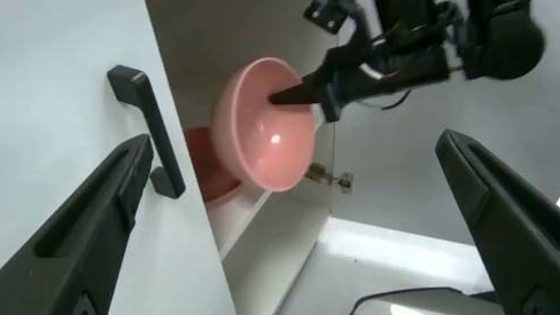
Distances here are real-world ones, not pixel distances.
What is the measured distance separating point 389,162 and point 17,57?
0.604 m

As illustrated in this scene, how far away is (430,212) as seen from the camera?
723mm

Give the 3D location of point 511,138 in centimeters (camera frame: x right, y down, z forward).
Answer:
(35.7, -3.0, 58.6)

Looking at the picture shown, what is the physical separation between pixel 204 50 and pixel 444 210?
0.542 m

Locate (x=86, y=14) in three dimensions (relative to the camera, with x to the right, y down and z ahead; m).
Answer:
(-0.102, -0.076, 0.197)

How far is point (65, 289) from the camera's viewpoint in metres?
0.069

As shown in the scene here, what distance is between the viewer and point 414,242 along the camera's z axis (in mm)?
922

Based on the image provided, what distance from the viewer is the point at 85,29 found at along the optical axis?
0.198 m

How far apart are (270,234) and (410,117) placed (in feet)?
1.191

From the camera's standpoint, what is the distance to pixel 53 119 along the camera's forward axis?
193mm

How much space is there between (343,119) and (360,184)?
0.148m

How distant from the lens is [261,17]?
1.996 ft

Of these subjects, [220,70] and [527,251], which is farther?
[220,70]

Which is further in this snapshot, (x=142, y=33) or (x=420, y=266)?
(x=420, y=266)

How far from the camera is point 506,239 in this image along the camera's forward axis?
0.095 metres

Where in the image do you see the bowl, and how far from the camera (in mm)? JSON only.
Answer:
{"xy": [266, 139], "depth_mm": 473}

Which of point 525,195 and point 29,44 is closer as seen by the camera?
point 525,195

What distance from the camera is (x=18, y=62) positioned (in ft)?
0.563
